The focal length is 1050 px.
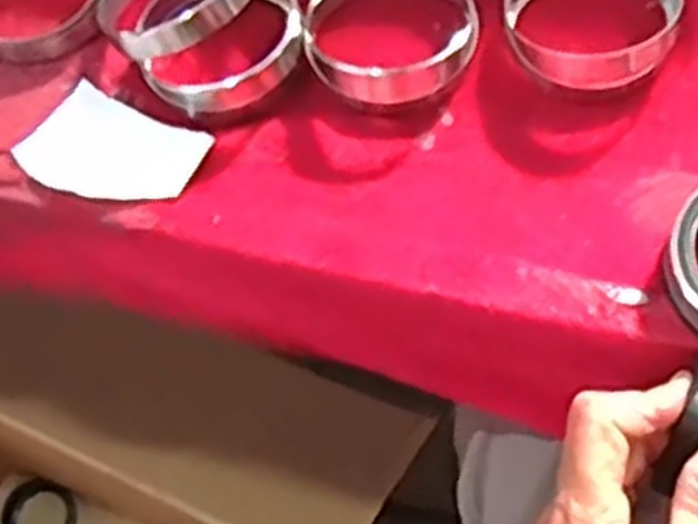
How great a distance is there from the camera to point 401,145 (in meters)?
0.431

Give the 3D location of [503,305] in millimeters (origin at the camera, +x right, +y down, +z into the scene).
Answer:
(59, 17, 398)

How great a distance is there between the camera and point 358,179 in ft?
1.400

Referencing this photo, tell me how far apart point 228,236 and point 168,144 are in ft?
0.154

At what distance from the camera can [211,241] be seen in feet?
1.392

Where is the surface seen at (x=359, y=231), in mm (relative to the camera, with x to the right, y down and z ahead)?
(4, -12, 416)

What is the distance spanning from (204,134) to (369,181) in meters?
0.070

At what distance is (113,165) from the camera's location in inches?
17.16

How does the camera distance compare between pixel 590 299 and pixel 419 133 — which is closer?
pixel 590 299

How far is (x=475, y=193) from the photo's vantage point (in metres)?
0.420

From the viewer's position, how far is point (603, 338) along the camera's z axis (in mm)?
393

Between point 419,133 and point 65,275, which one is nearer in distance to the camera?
point 419,133

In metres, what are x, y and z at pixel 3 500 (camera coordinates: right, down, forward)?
(-0.350, 0.241, 1.092)

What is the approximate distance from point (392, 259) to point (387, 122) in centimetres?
6.1

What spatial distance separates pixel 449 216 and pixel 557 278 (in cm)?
4.9

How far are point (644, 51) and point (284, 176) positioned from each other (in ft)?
0.507

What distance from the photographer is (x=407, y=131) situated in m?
0.433

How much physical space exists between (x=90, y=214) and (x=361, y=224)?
0.365ft

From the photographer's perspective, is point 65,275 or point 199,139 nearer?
point 199,139

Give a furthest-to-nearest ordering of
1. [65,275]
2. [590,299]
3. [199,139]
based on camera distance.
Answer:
1. [65,275]
2. [199,139]
3. [590,299]

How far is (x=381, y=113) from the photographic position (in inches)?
17.08

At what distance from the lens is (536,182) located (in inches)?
16.46

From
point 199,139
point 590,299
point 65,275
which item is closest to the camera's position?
point 590,299
